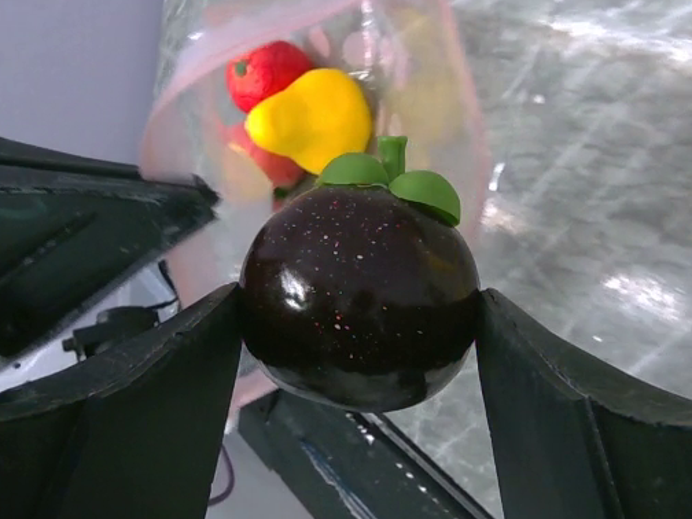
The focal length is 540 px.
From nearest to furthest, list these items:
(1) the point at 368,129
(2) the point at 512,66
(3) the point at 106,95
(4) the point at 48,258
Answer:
1. (4) the point at 48,258
2. (2) the point at 512,66
3. (1) the point at 368,129
4. (3) the point at 106,95

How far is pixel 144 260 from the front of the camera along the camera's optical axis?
7.22 inches

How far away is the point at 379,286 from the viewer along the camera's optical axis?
0.12m

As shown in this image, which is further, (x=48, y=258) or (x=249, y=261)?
(x=48, y=258)

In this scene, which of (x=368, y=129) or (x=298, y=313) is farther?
(x=368, y=129)

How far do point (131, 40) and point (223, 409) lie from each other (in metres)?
0.66

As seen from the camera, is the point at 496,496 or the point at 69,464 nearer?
the point at 69,464

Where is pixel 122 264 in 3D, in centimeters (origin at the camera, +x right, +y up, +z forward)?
(-7.3, -0.1, 18.2)

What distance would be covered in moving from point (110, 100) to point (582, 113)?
593 mm

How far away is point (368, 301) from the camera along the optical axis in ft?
0.40

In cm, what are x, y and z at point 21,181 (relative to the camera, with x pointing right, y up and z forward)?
(-9.5, 2.3, 16.1)

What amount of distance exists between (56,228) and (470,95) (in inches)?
9.79

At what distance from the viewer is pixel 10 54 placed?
594mm

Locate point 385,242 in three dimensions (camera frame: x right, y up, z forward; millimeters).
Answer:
(9, 4, 124)

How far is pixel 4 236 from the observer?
6.56 inches

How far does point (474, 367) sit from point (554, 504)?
28.1 centimetres

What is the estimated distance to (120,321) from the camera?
1.600 ft

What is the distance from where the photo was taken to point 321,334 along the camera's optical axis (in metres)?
0.12

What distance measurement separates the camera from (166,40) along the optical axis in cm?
63.7

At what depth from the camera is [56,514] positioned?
68mm

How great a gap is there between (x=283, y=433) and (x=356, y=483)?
98 millimetres

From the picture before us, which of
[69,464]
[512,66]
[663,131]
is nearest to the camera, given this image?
[69,464]
